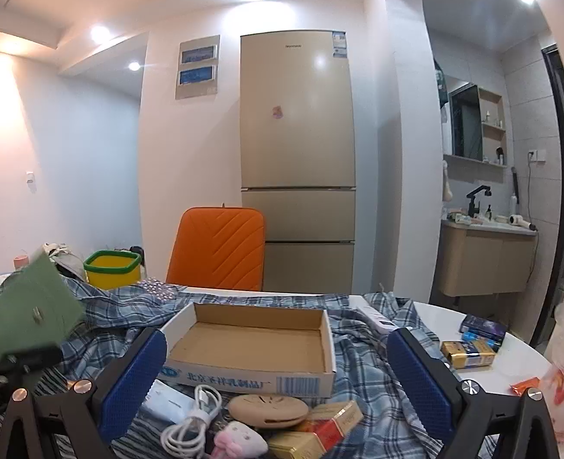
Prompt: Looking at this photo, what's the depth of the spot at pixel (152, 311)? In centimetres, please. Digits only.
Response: 46.0

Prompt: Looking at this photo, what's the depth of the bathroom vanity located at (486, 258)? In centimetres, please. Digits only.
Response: 119.8

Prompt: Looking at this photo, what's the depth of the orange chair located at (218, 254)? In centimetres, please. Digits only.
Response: 82.4

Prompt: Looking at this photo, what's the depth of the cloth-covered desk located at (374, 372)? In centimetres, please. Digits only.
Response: 30.5

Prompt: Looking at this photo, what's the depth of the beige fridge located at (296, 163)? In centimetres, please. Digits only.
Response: 117.1

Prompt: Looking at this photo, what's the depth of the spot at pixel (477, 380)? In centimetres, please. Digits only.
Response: 25.7

